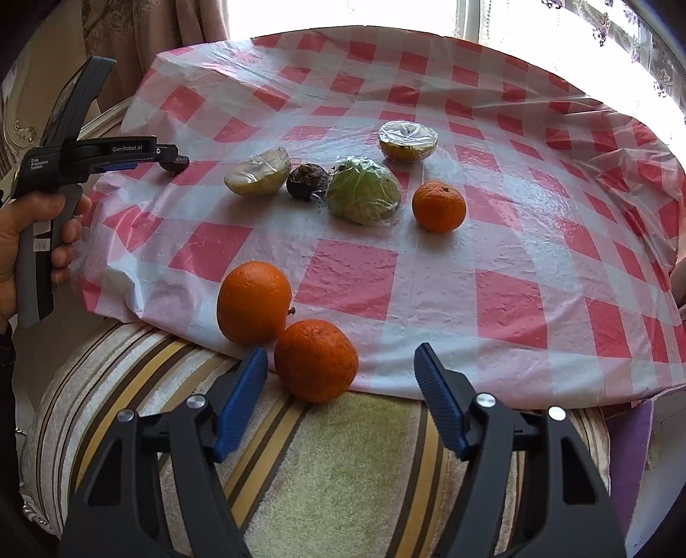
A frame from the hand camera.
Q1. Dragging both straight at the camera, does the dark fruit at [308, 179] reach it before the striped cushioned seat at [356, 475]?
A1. no

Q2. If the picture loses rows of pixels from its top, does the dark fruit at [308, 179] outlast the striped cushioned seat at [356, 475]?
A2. no

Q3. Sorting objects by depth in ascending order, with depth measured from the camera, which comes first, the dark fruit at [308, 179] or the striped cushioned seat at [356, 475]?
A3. the striped cushioned seat

